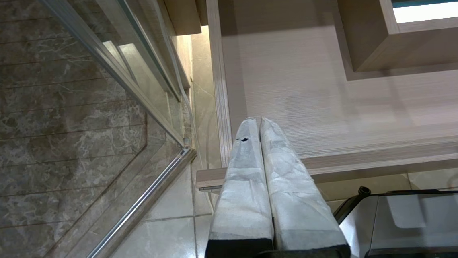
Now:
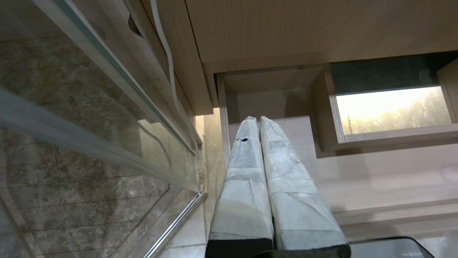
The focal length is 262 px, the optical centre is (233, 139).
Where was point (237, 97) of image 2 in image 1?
[234, 2]
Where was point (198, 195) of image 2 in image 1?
[183, 150]
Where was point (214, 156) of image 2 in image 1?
[205, 105]
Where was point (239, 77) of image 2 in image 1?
out of view
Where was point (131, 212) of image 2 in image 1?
[96, 175]
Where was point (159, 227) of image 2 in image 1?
[131, 193]
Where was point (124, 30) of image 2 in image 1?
out of view
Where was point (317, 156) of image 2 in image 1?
[348, 77]
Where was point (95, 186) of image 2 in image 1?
[51, 143]
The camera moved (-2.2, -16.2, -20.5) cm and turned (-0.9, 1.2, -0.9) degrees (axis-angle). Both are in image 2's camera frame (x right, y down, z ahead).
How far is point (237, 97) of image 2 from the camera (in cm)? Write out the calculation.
In image 1: (234, 2)
Lens distortion: small
Without the rotation = (234, 2) rotated by (0.9, -1.2, 0.9) degrees = (231, -3)
Shift in y = -3 - 97 = -100 px
Pixels from centre = -3 - 139 = -142 px
Depth = (focal length * move down - pixels from centre * move ahead) / shift = (262 * (-16.2) - (-142) * (-20.5)) / (-100) = (-4244.4 - 2911) / (-100) = -7155.4 / (-100) = 71.6 cm
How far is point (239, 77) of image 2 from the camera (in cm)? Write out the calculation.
In image 1: out of view, so can't triangulate
Depth ≈ 62.3 cm
